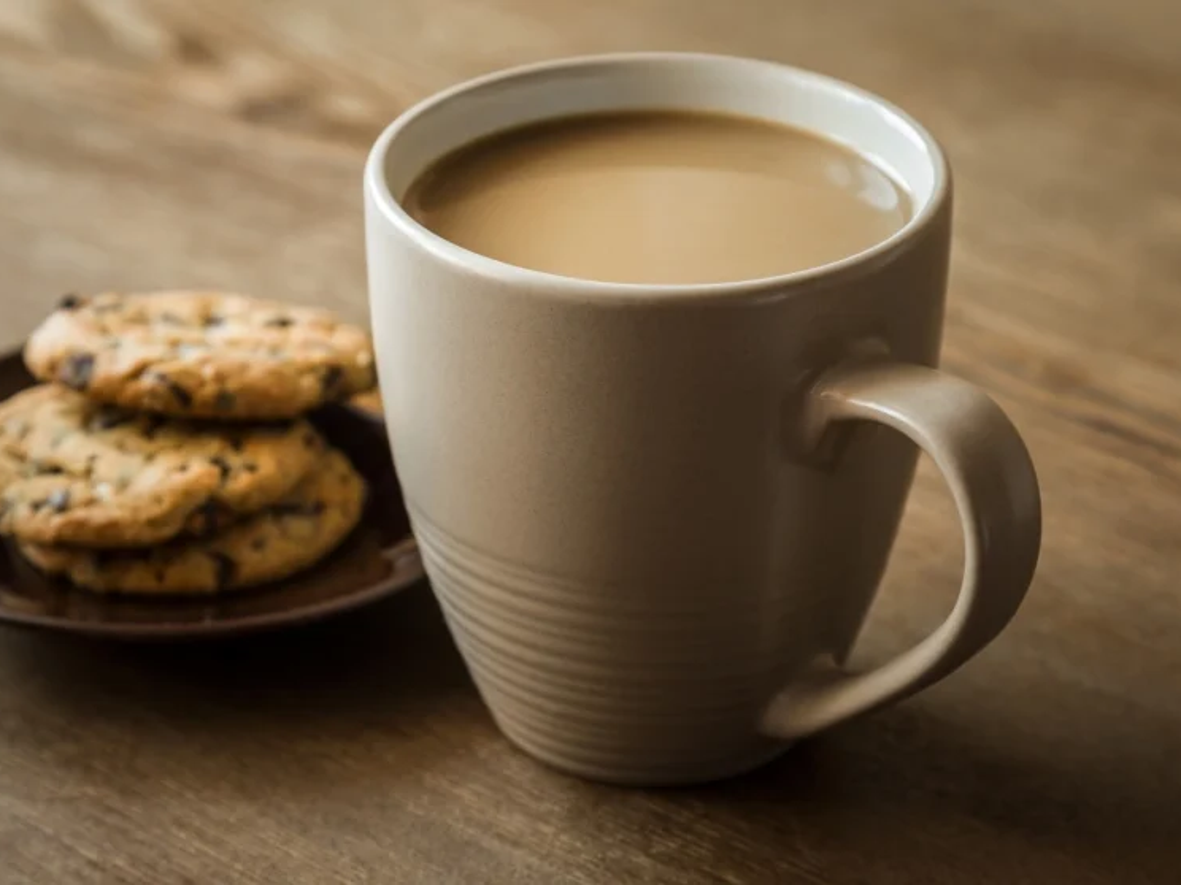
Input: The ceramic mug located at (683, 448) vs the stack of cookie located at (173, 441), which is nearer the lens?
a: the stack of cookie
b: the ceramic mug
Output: b: the ceramic mug
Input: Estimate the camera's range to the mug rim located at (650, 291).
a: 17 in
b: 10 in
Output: a: 17 in
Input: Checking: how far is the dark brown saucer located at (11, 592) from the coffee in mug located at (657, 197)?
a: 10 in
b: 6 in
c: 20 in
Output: b: 6 in
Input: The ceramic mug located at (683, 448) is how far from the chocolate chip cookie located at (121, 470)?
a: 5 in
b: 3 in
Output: a: 5 in
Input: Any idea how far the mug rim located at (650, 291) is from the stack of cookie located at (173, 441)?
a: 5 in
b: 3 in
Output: a: 5 in
